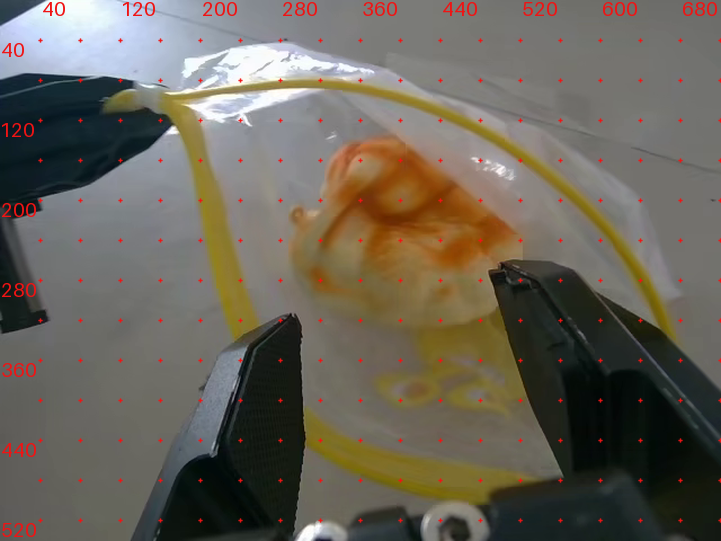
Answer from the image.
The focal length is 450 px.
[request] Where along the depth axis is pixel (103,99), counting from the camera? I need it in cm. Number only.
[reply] 14.5
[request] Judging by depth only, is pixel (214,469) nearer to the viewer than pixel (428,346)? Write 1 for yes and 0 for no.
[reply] 1
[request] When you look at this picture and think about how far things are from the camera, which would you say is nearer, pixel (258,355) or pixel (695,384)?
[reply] pixel (695,384)
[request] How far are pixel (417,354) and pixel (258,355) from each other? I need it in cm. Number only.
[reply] 12.6
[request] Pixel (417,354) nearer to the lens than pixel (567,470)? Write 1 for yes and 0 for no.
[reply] 0
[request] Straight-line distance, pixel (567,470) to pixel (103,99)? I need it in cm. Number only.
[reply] 16.4
